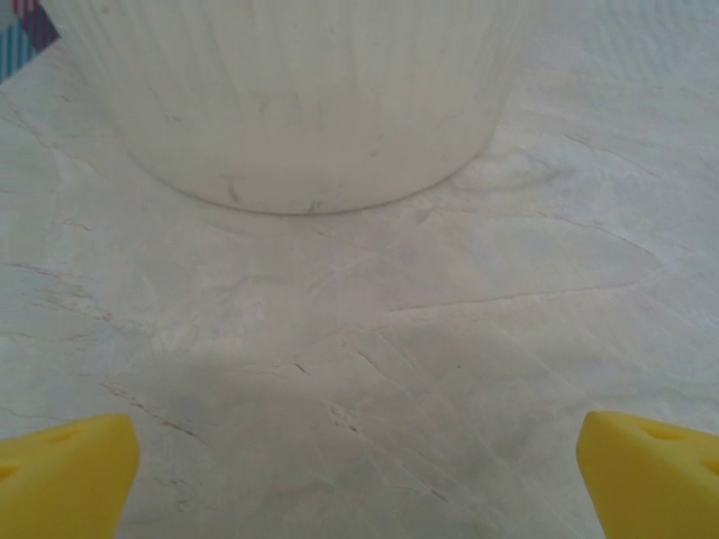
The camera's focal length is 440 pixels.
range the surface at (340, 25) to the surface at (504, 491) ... 14.4 centimetres
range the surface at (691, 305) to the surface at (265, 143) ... 17.5 centimetres
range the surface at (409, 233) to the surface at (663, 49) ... 24.8 centimetres
